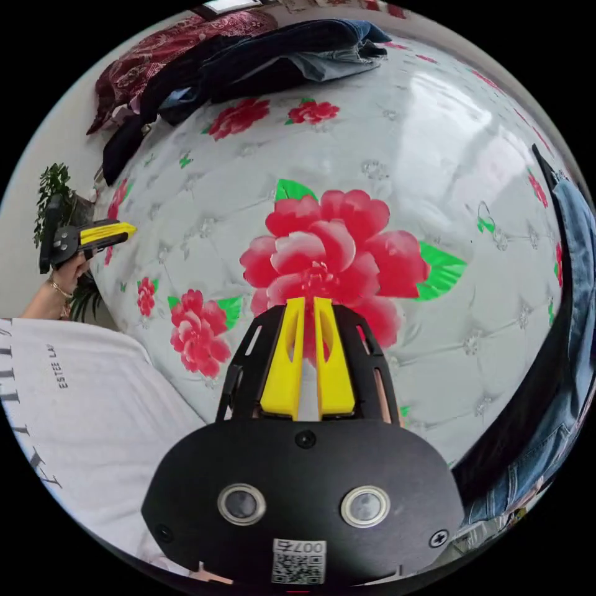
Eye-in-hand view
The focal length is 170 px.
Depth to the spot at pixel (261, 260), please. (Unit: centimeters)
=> Close to 23.3 cm.
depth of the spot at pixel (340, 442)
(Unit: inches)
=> Its depth is about 1.7 in.
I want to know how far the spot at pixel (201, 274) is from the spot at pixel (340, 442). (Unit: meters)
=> It's about 0.294 m.
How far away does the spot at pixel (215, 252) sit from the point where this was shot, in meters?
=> 0.252 m, roughly.
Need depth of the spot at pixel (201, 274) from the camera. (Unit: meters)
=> Around 0.260 m.
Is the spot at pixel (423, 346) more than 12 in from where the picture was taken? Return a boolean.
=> false
